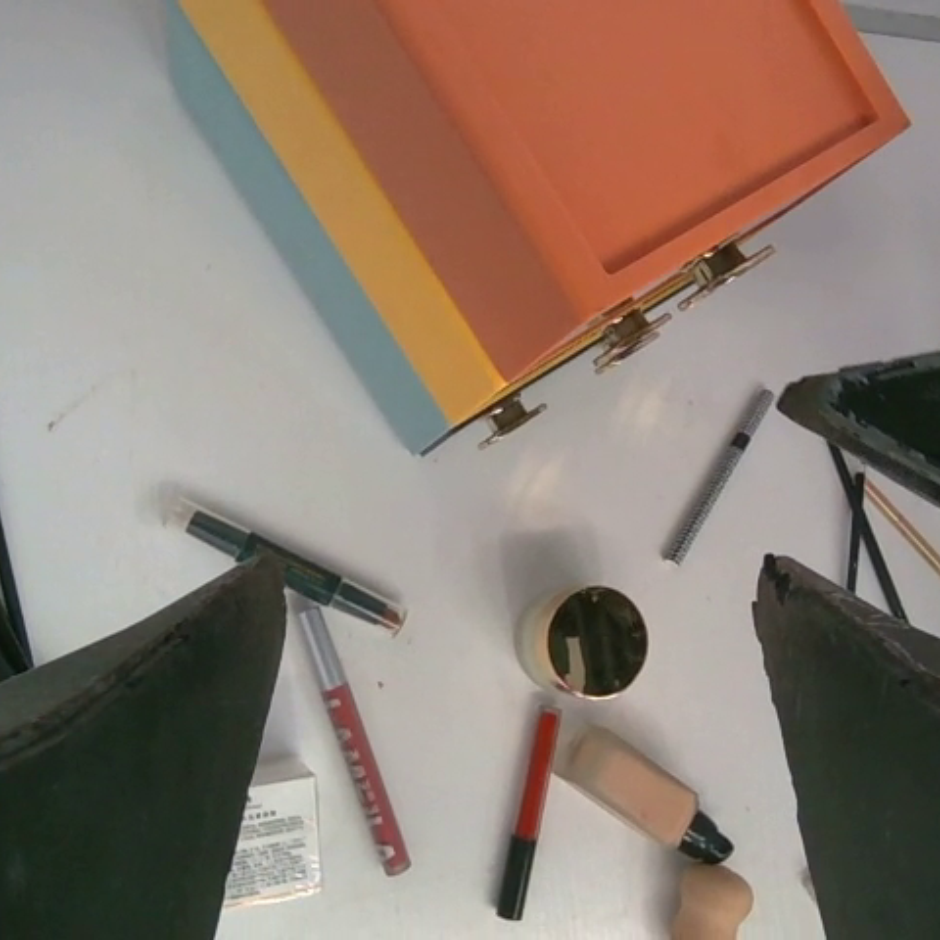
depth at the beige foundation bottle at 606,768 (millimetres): 422
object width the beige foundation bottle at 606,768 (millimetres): 31
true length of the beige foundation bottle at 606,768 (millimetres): 103
